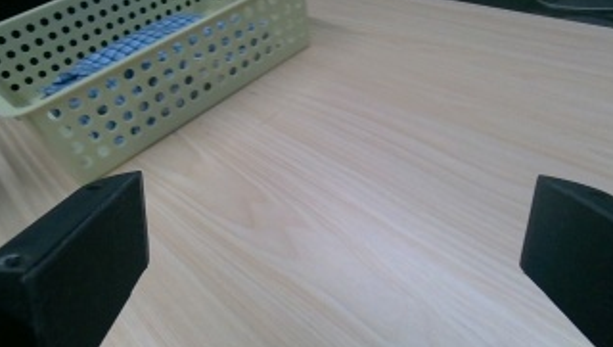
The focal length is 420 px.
What is the true 3D distance from the spot at pixel (x=353, y=221) to the spot at pixel (x=115, y=96)?
(A) 40.0 centimetres
(B) 20.1 centimetres
=> (B) 20.1 centimetres
What is the true 3D distance from the spot at pixel (x=301, y=280) to the spot at pixel (x=393, y=117)?
(A) 16.1 centimetres
(B) 34.8 centimetres
(C) 75.3 centimetres
=> (A) 16.1 centimetres
What is the true 3D distance from the spot at pixel (x=236, y=173) to the spot at pixel (x=424, y=280)?
(A) 15.7 centimetres
(B) 27.0 centimetres
(C) 46.3 centimetres
=> (A) 15.7 centimetres
Looking at this photo, what's the depth of the spot at pixel (x=236, y=173)?
(A) 45.4 centimetres
(B) 31.9 centimetres
(C) 22.5 centimetres
(D) 15.8 centimetres
=> (B) 31.9 centimetres
Is the spot at pixel (x=115, y=96) located more distant from the camera compared to the spot at pixel (x=424, y=280)?
(A) Yes
(B) No
=> (A) Yes
I'm trying to tell which is farther from the camera, the spot at pixel (x=353, y=221) or the spot at pixel (x=393, y=117).
(A) the spot at pixel (x=353, y=221)
(B) the spot at pixel (x=393, y=117)
=> (B) the spot at pixel (x=393, y=117)
Is it the spot at pixel (x=355, y=64) or the spot at pixel (x=301, y=280) that's farther from the camera?
(A) the spot at pixel (x=355, y=64)
(B) the spot at pixel (x=301, y=280)
=> (A) the spot at pixel (x=355, y=64)
